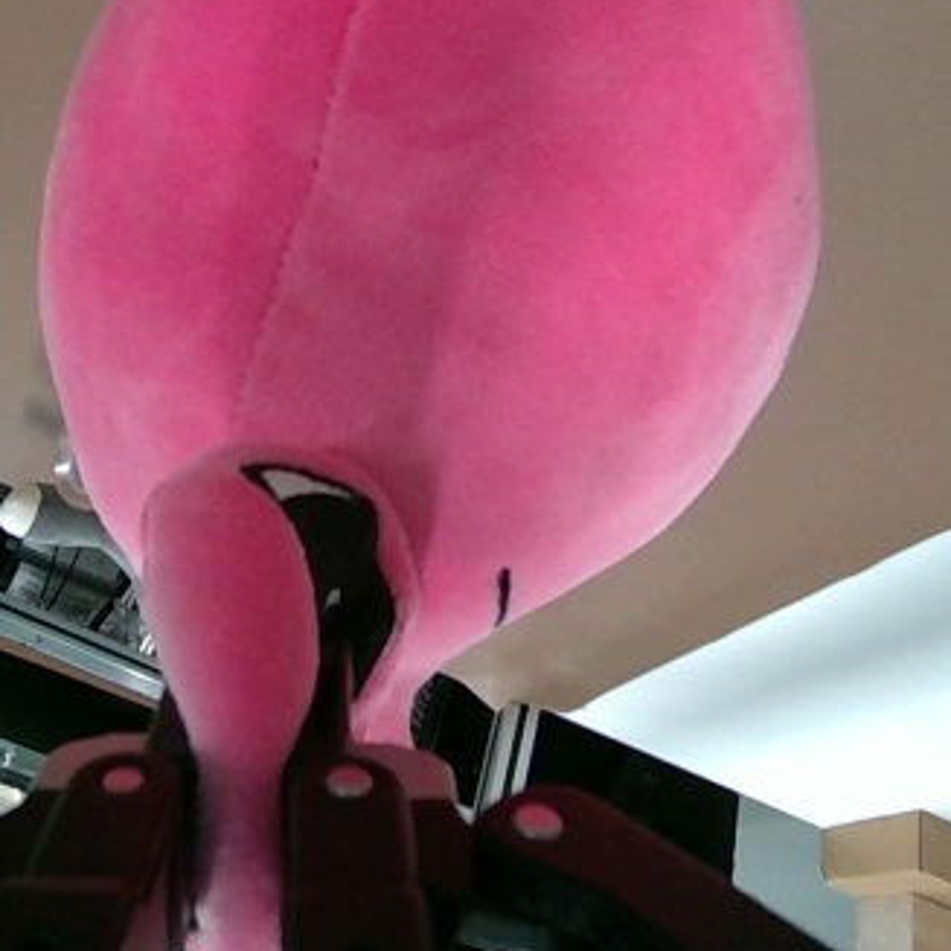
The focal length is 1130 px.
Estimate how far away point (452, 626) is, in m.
0.181
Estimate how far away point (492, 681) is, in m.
1.245
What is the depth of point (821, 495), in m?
0.806
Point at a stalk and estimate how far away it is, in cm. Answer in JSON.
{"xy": [239, 775], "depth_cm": 12.8}
